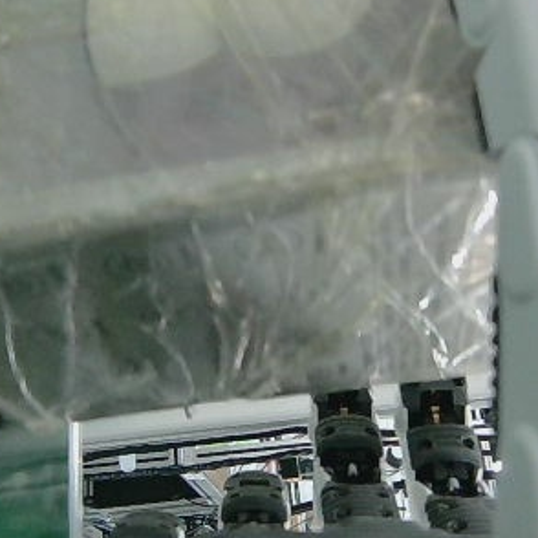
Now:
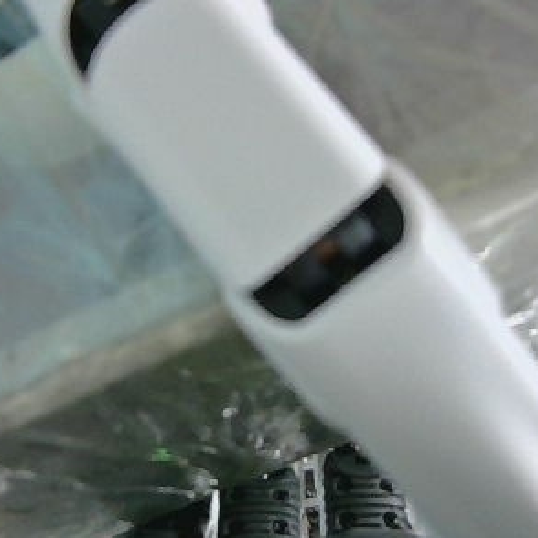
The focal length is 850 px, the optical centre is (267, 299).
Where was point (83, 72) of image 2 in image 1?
moved
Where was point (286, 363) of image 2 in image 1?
moved
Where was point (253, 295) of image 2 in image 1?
moved
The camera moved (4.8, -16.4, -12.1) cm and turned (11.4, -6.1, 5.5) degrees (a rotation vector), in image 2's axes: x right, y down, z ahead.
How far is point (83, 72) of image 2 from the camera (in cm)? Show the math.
In image 1: it moved, so can't triangulate
Estimated depth ≈ 8.5 cm
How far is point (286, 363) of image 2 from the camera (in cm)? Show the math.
In image 1: it moved, so can't triangulate
Estimated depth ≈ 8.2 cm
